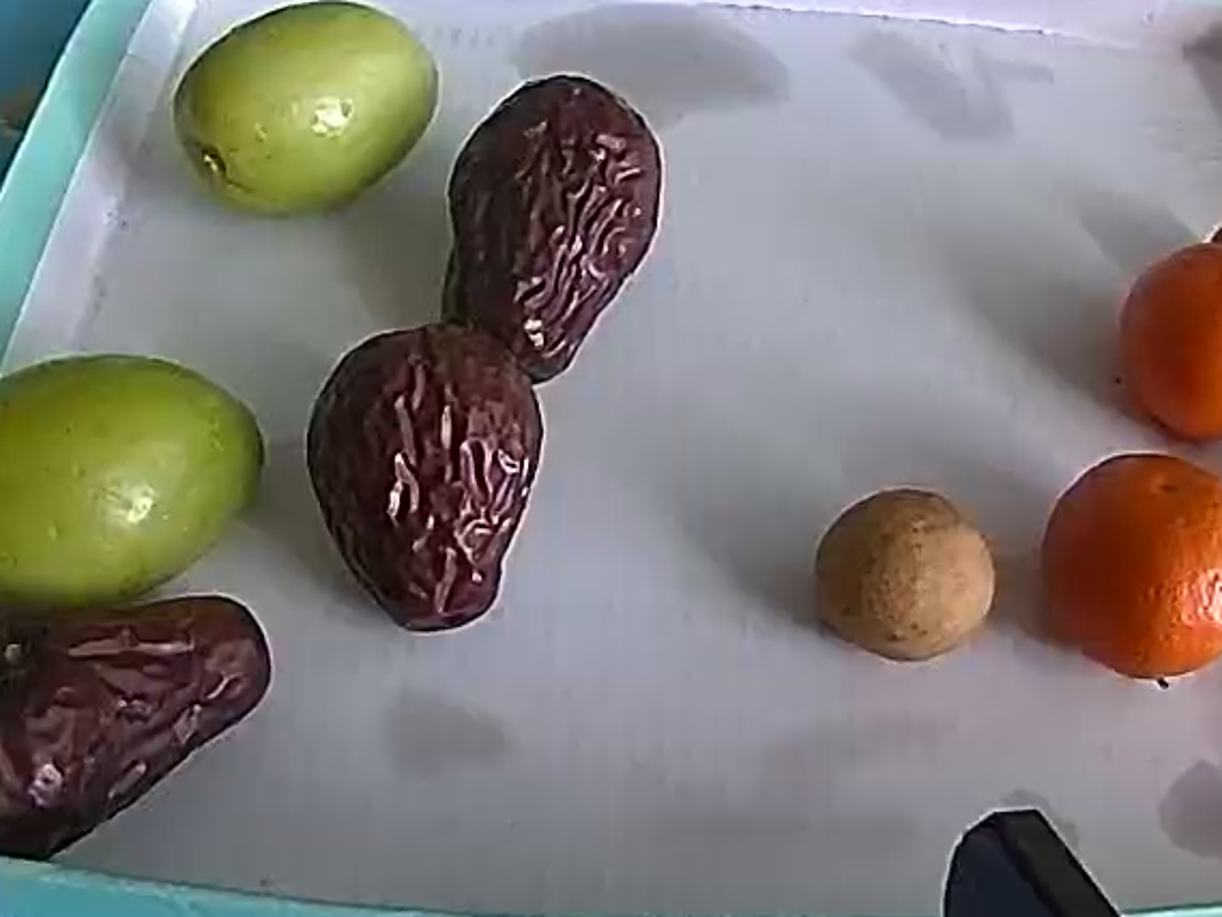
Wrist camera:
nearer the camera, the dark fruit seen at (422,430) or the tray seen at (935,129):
dark fruit
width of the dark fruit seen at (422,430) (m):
0.033
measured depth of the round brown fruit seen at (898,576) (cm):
18.3
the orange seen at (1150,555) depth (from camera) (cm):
17.3
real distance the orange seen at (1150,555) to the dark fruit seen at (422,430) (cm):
10.9
